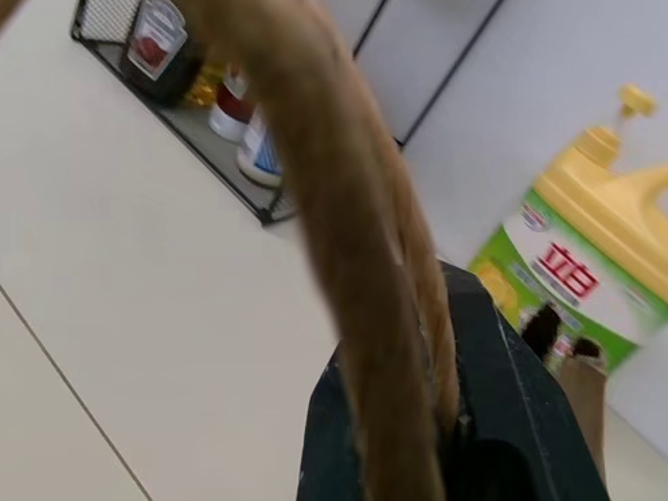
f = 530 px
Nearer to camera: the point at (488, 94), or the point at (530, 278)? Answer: The point at (530, 278).
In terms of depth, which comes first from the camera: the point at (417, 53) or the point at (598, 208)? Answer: The point at (598, 208) is closer.
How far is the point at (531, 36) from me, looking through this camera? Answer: Somewhere near 0.502 m.
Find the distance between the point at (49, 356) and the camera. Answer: That's 0.291 m.
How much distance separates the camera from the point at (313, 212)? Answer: Estimated at 0.052 m.
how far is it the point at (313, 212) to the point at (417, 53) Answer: My estimate is 0.573 m.
